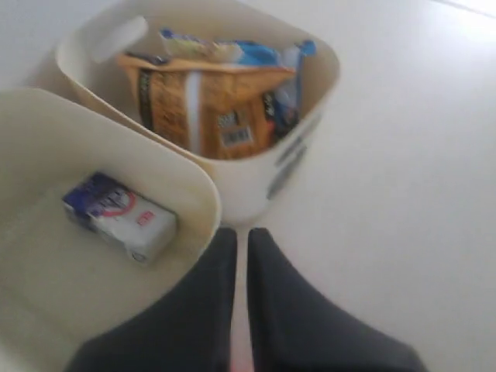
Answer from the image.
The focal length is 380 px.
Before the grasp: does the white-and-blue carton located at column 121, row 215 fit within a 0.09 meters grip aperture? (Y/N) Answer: Y
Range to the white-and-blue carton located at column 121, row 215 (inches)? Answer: That's 14.4 inches.
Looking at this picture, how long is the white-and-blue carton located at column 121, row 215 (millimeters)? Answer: I'd put the white-and-blue carton located at column 121, row 215 at 109 millimeters.
